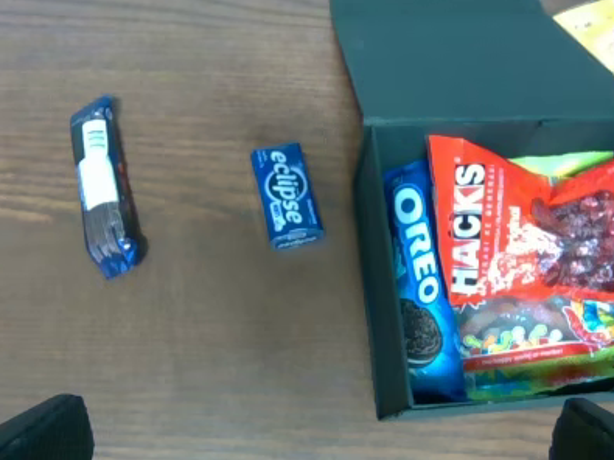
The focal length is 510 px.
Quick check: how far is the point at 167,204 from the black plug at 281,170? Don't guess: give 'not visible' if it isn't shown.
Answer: not visible
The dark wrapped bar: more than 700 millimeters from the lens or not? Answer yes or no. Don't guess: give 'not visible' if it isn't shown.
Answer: no
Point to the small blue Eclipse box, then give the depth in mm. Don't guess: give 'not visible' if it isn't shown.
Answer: 288,196, 369 millimeters
